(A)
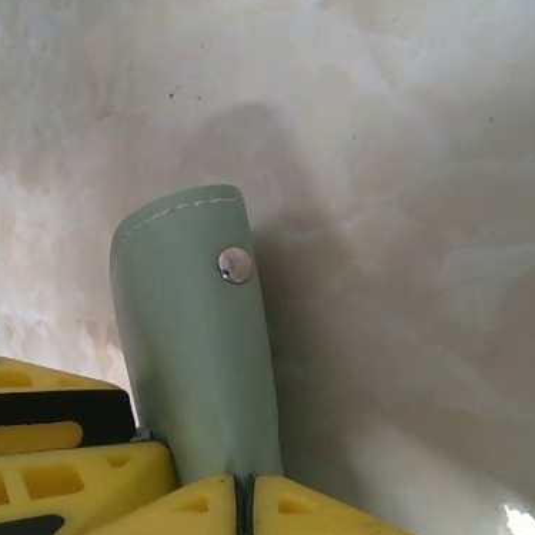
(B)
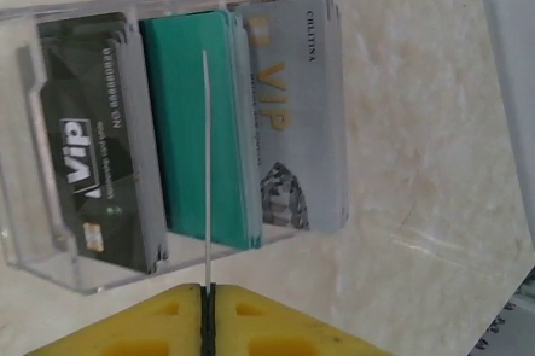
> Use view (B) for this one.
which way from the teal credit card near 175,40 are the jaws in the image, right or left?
right
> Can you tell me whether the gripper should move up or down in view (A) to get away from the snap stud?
down
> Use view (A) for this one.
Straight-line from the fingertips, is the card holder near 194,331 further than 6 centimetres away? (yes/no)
no
